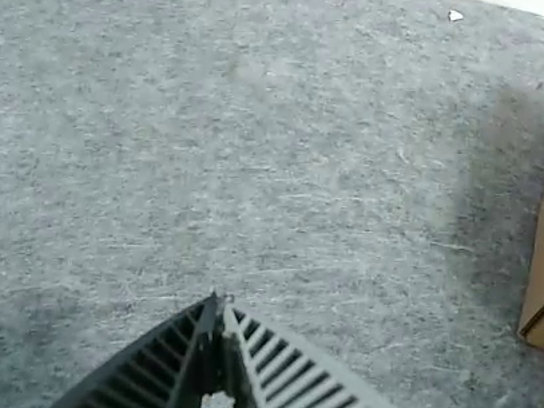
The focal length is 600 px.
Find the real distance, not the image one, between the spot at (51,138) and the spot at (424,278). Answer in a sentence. The Euclidean distance from the spot at (51,138) to the spot at (424,278) measures 17.4 centimeters.
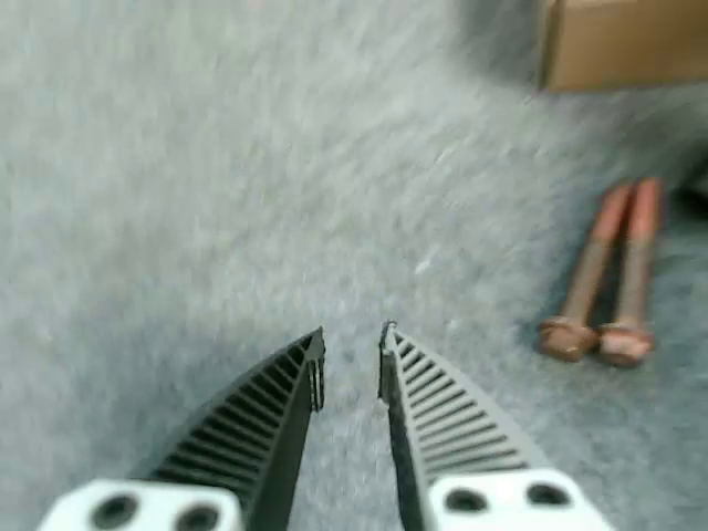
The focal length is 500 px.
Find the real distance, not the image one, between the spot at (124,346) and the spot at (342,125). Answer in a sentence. The Euclidean distance from the spot at (124,346) to the spot at (342,125) measures 15.1 centimeters.
